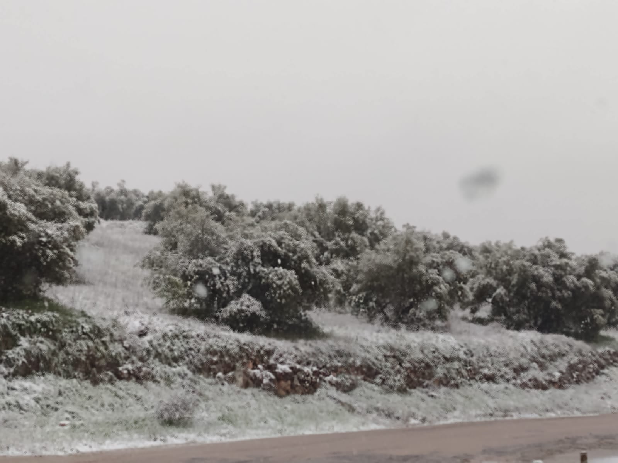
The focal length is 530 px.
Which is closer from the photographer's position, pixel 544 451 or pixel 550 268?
pixel 544 451

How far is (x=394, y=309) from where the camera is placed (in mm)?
29031

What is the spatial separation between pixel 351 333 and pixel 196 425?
1035cm

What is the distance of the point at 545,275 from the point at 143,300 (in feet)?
82.5

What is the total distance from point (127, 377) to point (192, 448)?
132 inches

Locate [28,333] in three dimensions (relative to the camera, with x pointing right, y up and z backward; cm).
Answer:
(-712, -260, -1346)

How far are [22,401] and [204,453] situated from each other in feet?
14.0

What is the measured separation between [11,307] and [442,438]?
41.3ft

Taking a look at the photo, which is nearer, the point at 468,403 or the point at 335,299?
the point at 468,403

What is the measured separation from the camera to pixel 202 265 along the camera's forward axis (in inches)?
802

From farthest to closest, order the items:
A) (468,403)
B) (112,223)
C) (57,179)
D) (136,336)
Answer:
(112,223)
(57,179)
(468,403)
(136,336)

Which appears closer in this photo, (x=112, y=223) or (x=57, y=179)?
(x=57, y=179)

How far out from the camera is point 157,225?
26297 mm

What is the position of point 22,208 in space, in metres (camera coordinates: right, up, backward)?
(-8.00, 0.64, -14.80)

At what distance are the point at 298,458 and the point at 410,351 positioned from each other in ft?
37.0

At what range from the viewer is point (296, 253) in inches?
856

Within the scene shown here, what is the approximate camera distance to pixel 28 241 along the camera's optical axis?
14945 mm

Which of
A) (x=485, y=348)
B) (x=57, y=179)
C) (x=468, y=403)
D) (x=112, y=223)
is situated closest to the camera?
(x=468, y=403)

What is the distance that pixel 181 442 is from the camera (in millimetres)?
12539

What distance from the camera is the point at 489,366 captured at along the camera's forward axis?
24.6 m

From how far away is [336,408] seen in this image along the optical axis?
17.2 m

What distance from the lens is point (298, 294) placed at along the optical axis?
20688mm

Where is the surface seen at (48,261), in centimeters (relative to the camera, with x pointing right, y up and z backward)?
(-741, -86, -1508)
